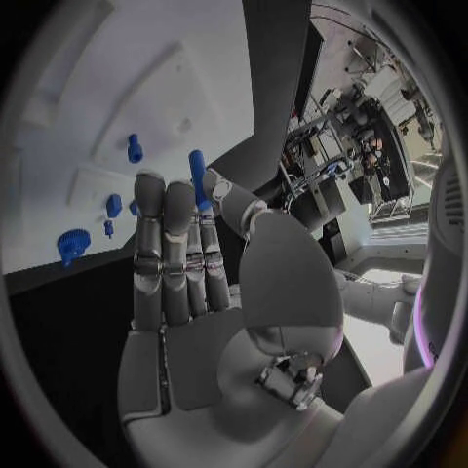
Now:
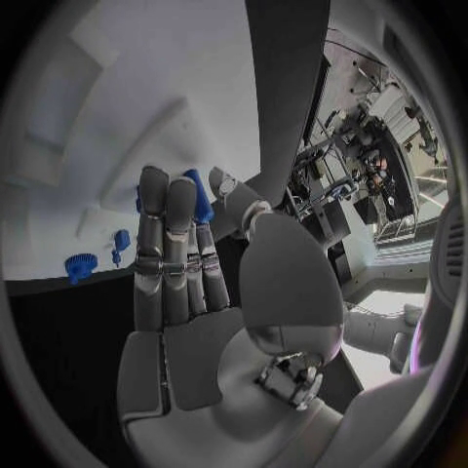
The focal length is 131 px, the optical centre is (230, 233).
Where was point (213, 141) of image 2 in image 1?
[206, 91]
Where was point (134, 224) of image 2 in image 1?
[126, 187]
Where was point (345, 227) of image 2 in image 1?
[340, 204]
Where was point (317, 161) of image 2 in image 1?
[311, 138]
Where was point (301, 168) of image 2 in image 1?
[296, 145]
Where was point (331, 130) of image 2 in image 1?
[326, 108]
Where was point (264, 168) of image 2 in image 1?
[258, 129]
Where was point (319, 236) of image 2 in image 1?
[314, 212]
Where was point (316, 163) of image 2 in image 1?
[310, 140]
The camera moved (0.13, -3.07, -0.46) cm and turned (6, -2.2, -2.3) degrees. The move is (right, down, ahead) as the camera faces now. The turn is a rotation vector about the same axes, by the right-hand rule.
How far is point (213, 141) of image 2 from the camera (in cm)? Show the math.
Same point in image 1: (206, 91)
Lens distortion: too large to triangulate
Depth by eye ≈ 11.6 cm
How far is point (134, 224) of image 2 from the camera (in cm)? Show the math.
Same point in image 1: (126, 187)
Lens distortion: too large to triangulate
Depth by eye ≈ 15.9 cm
